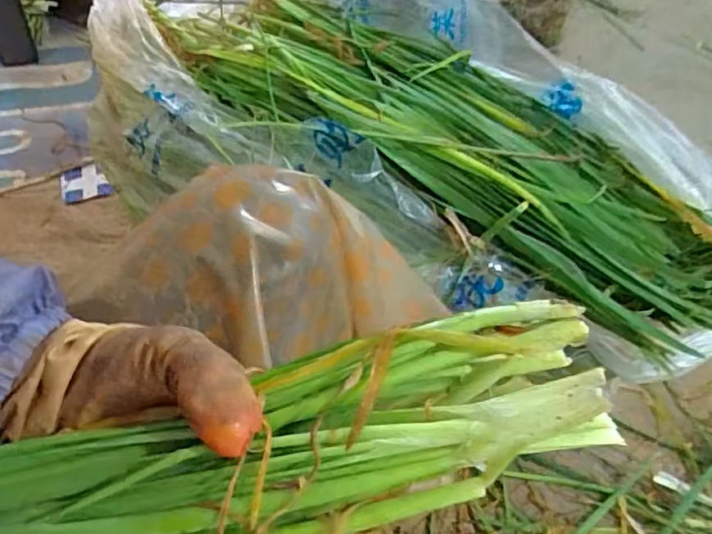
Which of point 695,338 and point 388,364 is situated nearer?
point 388,364

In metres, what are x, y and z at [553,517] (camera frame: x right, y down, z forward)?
(0.215, 0.273, 0.627)

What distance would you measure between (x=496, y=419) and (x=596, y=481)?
0.566 metres

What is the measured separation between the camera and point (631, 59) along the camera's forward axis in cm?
118.7

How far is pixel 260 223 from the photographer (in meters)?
0.286

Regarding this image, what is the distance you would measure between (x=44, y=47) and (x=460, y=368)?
1299mm

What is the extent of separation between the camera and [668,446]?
0.674 metres

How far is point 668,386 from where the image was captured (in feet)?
2.379

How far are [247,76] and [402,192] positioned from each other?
0.175m

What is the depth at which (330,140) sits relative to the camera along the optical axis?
461 mm

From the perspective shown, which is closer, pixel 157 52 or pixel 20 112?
pixel 157 52

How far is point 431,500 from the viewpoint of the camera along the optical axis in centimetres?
17.4

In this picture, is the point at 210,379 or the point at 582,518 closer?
the point at 210,379

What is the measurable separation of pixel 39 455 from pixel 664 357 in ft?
1.286

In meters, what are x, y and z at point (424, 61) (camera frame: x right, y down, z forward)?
(0.068, -0.201, 0.583)

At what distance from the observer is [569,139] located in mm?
552

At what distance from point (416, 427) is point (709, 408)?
678mm

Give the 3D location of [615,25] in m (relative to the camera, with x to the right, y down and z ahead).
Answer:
(0.546, -0.506, 1.249)

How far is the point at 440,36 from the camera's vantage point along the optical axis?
614 mm

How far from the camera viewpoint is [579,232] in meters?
0.457

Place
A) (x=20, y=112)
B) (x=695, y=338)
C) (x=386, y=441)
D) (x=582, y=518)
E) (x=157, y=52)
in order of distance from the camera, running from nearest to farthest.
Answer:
(x=386, y=441) < (x=695, y=338) < (x=157, y=52) < (x=582, y=518) < (x=20, y=112)

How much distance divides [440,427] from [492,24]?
1.654 ft

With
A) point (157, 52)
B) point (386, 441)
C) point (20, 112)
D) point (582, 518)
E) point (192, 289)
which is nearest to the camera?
point (386, 441)
